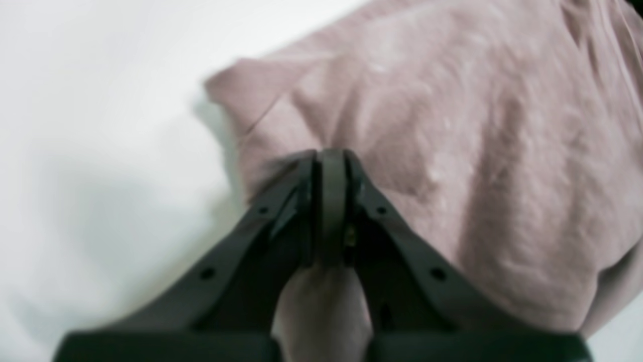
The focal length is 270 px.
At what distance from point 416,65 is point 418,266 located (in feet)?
0.371

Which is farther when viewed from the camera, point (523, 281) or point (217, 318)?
point (523, 281)

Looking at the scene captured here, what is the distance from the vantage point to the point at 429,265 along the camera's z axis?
0.066 meters

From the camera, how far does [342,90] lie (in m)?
0.132

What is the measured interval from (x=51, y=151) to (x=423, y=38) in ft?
0.659

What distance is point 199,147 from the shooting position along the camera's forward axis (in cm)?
13.7

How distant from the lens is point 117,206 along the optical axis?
0.131 metres

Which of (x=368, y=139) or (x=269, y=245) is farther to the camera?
(x=368, y=139)

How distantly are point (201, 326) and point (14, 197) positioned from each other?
0.156 meters

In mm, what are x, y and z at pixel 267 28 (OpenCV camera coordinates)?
(-33, -88, 153)

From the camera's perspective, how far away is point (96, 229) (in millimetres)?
128

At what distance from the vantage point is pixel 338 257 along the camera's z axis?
0.101 metres

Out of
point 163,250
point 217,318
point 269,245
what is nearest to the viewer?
point 217,318

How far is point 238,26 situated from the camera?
0.153 m

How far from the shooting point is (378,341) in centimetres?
4.1

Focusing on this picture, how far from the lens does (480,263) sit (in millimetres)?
133

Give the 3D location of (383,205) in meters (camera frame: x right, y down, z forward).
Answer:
(0.018, 0.007, 0.089)

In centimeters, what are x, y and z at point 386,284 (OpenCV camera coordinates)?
(1.7, 2.8, 7.7)

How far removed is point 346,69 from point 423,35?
0.158 ft

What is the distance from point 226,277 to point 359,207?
0.046m

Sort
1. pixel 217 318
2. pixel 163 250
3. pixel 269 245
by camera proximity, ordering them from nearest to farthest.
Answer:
pixel 217 318, pixel 269 245, pixel 163 250

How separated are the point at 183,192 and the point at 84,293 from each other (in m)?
0.062
